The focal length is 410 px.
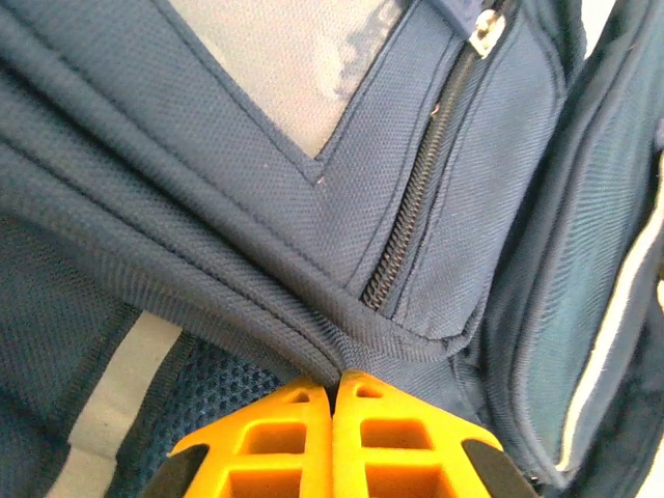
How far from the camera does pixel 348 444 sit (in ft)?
0.206

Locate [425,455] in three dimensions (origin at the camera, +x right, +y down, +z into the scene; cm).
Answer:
(1.5, 3.1, 5.9)

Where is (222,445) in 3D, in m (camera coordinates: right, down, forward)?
(-0.017, 0.032, 0.064)

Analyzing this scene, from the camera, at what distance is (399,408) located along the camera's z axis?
74 mm

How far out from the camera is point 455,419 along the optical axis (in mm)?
69

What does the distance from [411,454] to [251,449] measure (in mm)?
28

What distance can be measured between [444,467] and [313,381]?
0.113ft

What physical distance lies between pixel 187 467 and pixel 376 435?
0.033 m

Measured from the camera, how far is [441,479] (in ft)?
0.189

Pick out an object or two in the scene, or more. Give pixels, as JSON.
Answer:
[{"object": "zipper", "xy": [415, 208]}]

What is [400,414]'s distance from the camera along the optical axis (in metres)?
0.072

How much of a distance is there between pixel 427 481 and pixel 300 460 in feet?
0.063

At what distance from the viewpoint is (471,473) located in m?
0.055

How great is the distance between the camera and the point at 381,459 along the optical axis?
59mm

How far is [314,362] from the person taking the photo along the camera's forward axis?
8.6cm
